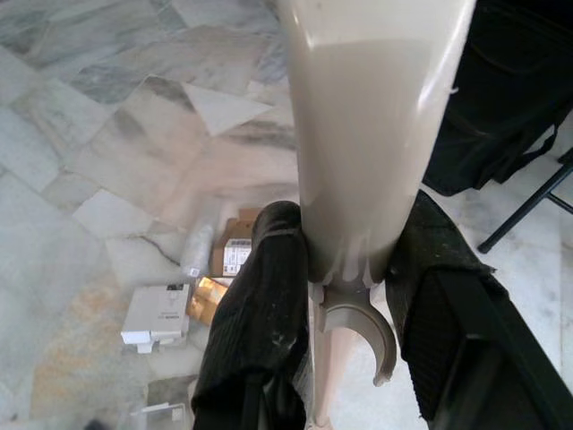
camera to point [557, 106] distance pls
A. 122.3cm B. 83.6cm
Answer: B.
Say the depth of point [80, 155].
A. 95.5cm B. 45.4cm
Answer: A.
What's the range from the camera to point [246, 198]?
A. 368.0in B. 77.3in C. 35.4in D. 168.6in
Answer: C.
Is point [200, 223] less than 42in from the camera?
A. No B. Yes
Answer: B.
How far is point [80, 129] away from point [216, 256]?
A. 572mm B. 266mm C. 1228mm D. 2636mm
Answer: A.
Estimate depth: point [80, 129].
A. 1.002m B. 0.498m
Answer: A.
